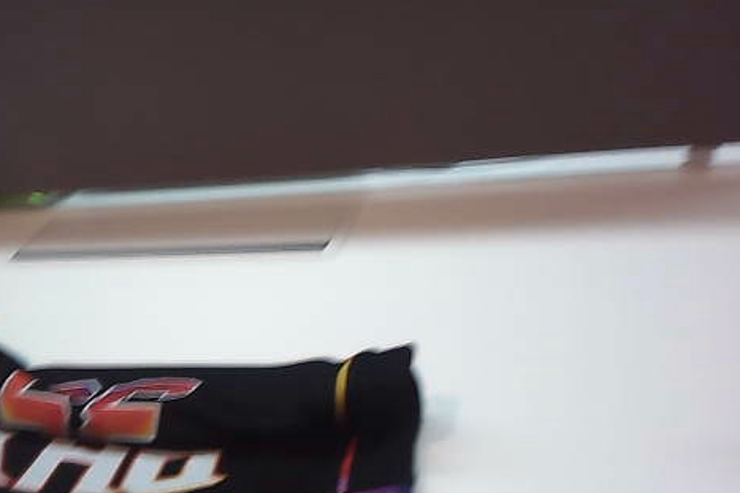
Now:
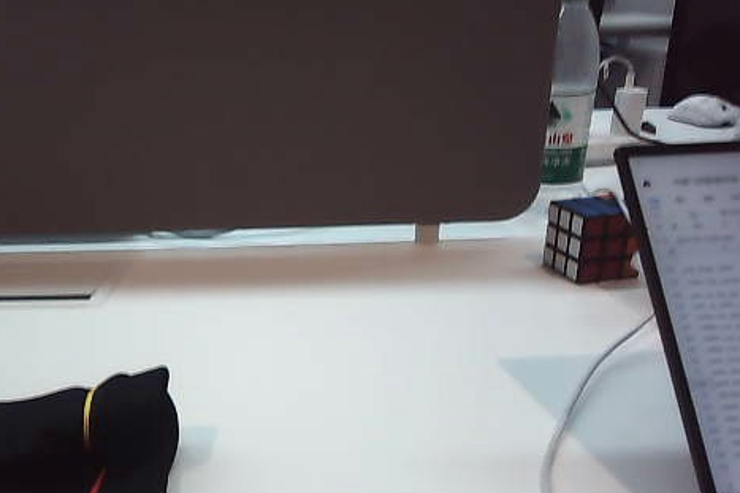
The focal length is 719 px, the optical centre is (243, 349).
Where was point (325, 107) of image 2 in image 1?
[579, 25]
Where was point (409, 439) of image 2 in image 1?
[670, 421]
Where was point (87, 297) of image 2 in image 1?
[324, 245]
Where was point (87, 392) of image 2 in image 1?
[337, 367]
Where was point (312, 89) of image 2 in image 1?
[565, 7]
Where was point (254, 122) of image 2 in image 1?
[495, 50]
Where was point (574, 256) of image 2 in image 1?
out of view
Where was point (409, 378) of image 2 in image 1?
[671, 345]
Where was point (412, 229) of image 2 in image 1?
[675, 154]
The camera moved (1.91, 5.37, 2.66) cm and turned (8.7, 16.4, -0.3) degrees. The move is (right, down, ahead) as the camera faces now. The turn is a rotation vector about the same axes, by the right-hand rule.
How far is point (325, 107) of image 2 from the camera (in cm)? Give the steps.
Match in image 1: (579, 25)
Lens distortion: small
Without the rotation = (579, 25) rotated by (-8.7, -16.4, 0.3) degrees = (343, 171)
Shift in y = 171 - 107 = 64 px
Pixels from centre = 171 - 349 = -178 px
Depth = (focal length * move down - pixels from centre * move ahead) / shift = (719 * 5.37 - (-178) * 2.66) / 64 = (3861.03 - (-473.48)) / 64 = 4334.51 / 64 = 67.7 cm
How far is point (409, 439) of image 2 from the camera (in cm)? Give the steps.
Match in image 1: (670, 421)
Lens distortion: small
Without the rotation = (670, 421) rotated by (-8.7, -16.4, 0.3) degrees = (432, 521)
Shift in y = 521 - 439 = 82 px
Pixels from centre = 521 - 349 = 172 px
Depth = (focal length * move down - pixels from centre * move ahead) / shift = (719 * 5.37 - 172 * 2.66) / 82 = (3861.03 - 457.52) / 82 = 3403.51 / 82 = 41.5 cm
